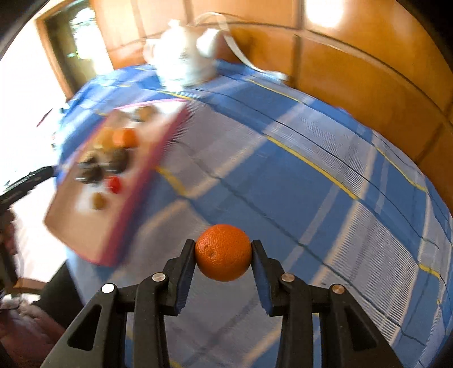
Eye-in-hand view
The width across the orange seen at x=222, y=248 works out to 4 cm.
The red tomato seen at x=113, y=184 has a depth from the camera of 20 cm.
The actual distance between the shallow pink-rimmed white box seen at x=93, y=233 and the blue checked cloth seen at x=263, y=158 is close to 26 cm.
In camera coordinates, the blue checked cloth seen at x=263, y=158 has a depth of 23 cm.
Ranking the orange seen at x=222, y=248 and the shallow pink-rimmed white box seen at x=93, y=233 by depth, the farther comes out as the shallow pink-rimmed white box.
